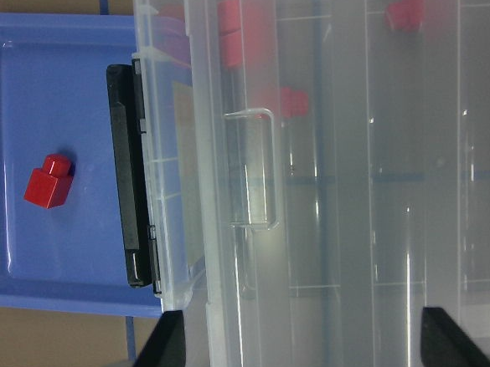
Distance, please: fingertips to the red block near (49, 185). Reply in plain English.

Roughly 37.4 centimeters.

